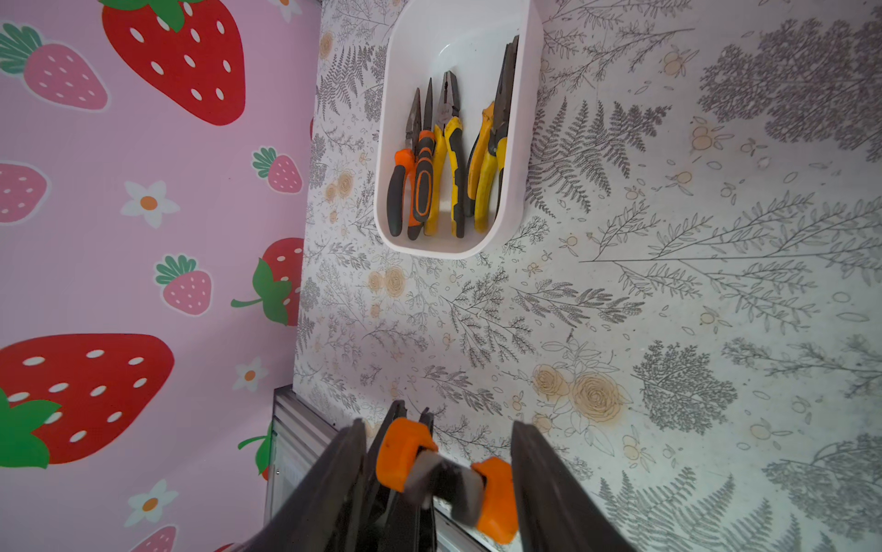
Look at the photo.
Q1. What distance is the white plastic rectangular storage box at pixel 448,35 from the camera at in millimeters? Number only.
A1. 353

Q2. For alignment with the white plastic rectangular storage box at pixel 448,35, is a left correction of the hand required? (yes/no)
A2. No

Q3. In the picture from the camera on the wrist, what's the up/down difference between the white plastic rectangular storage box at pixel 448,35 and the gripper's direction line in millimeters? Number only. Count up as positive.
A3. 153

